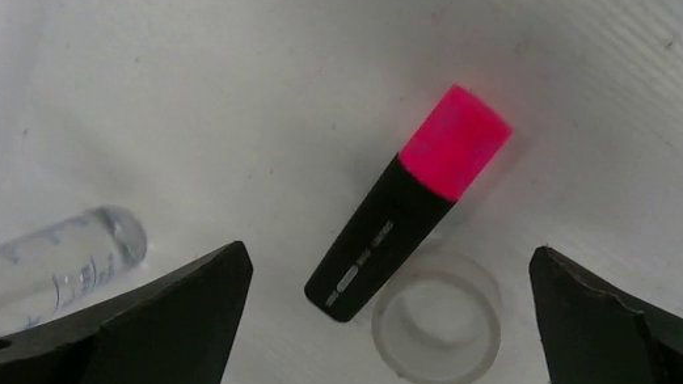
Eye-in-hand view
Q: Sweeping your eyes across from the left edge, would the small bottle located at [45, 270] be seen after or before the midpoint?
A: Before.
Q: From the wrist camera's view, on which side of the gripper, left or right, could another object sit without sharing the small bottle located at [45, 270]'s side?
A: Right.
